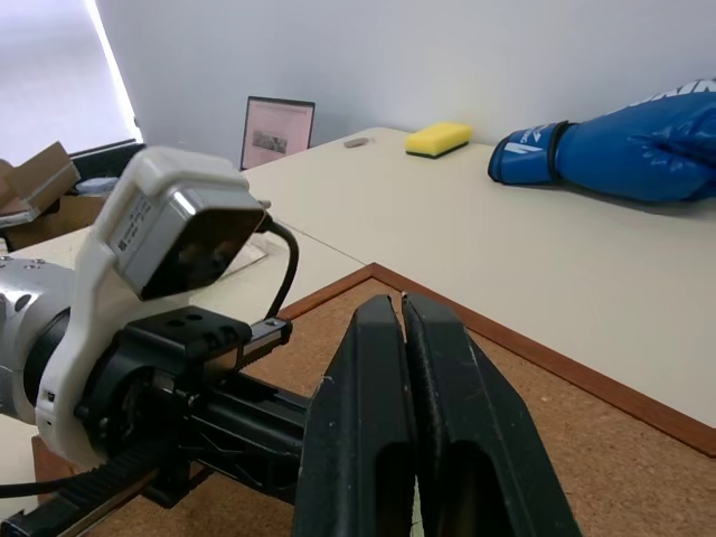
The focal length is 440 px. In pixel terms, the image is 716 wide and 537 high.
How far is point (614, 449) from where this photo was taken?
222 millimetres

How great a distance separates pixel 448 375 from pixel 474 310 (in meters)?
0.293

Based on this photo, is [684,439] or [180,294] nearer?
[180,294]

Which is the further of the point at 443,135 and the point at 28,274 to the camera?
the point at 443,135

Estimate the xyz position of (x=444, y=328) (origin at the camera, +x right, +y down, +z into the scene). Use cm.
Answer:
(1.6, 1.0, 7.6)

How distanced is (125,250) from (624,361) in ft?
0.945

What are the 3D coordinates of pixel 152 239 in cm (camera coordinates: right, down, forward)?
(-6.0, -0.9, 13.3)

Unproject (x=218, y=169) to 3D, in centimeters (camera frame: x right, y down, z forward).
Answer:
(-4.5, -3.4, 15.0)

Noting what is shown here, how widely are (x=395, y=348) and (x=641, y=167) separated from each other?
46.5 cm

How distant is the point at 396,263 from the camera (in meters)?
0.431

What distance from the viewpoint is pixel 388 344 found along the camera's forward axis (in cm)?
7.1

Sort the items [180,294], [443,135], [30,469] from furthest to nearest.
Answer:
[443,135] > [30,469] > [180,294]

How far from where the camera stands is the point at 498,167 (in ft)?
1.859

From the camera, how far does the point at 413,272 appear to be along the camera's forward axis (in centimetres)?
41.2

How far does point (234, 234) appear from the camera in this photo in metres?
0.153

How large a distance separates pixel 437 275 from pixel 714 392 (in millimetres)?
209

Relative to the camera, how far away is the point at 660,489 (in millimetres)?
202

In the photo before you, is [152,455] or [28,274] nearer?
[152,455]

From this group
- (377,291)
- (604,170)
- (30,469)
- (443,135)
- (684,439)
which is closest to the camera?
(684,439)

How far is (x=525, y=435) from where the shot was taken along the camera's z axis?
0.061 metres

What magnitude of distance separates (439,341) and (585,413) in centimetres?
21.8

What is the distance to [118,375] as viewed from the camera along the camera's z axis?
0.452ft
